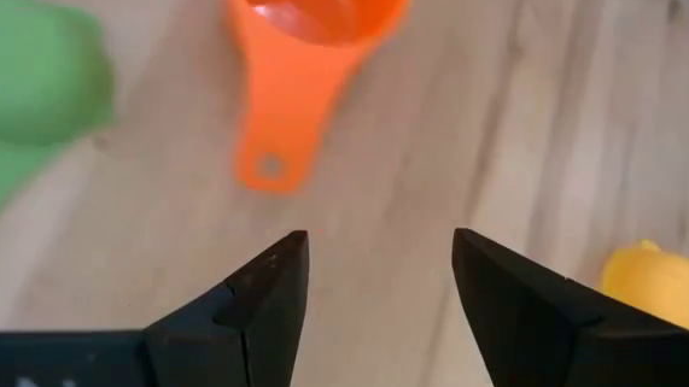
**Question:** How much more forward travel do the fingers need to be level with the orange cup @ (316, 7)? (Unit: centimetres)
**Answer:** 12.7cm.

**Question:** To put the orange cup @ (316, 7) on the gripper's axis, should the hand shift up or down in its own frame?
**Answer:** Up.

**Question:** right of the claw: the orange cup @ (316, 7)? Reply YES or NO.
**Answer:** NO.

